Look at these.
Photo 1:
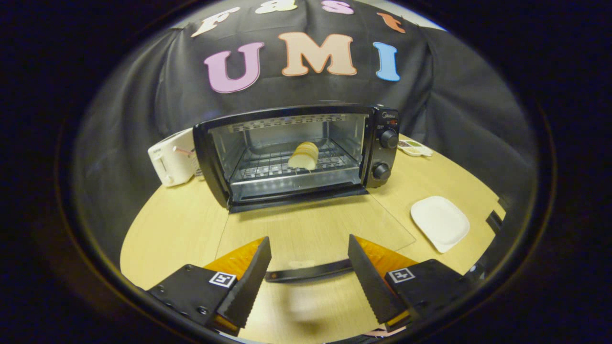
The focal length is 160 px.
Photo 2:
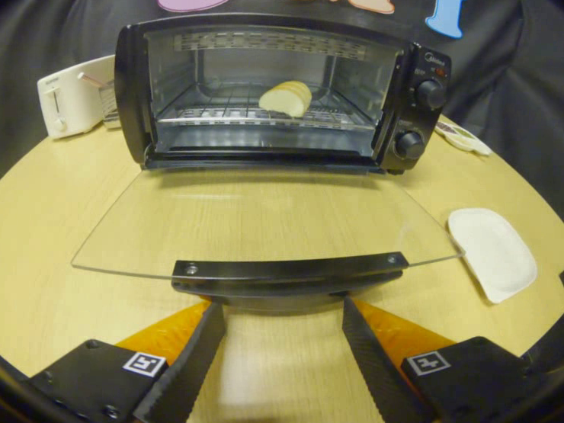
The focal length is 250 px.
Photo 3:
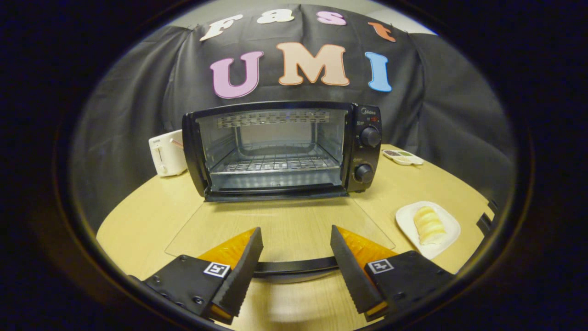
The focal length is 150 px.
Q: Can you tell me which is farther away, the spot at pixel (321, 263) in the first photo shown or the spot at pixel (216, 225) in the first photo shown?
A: The spot at pixel (216, 225) in the first photo shown is more distant.
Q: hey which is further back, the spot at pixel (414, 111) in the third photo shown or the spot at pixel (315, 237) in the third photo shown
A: That's the spot at pixel (414, 111) in the third photo shown.
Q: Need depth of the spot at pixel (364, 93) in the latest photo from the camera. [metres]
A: Maybe 0.607 meters.
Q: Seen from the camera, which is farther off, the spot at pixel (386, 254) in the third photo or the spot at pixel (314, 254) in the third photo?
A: I'd go with the spot at pixel (314, 254) in the third photo.
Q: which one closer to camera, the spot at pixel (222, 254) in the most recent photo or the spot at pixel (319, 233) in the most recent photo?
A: Pretty sure it's the spot at pixel (222, 254) in the most recent photo.
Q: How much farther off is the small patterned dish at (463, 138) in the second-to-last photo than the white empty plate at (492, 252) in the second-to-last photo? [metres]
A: It's 0.260 meters farther away.
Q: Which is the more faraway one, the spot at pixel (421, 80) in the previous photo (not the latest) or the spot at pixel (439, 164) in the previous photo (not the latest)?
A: The spot at pixel (439, 164) in the previous photo (not the latest), I'd say.
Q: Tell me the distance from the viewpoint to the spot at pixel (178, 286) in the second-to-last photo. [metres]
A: Roughly 0.132 meters.
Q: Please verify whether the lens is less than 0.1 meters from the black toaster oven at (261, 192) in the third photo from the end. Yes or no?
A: no
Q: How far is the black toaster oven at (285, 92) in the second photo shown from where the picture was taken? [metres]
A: That's 0.235 meters.
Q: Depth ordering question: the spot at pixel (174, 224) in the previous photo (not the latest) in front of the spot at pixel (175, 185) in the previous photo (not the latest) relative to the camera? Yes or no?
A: yes
